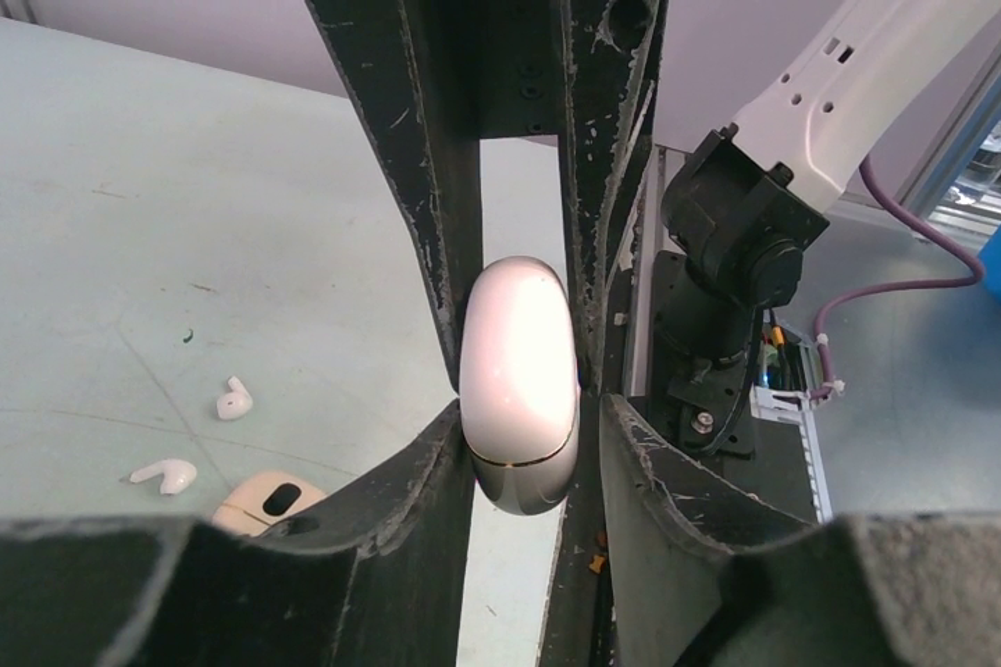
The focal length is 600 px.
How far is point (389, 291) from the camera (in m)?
0.437
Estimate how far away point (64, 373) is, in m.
0.342
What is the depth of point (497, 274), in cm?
12.6
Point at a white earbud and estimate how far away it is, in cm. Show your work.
Position in the image: (180, 473)
Edges: (129, 476), (196, 476)
Size in the image = 196 − 129 = 67 px
Physical size ≈ 3.5 cm
Depth = focal length × physical size ÷ size in the image = 600 × 3.5 ÷ 67 = 31.3 cm
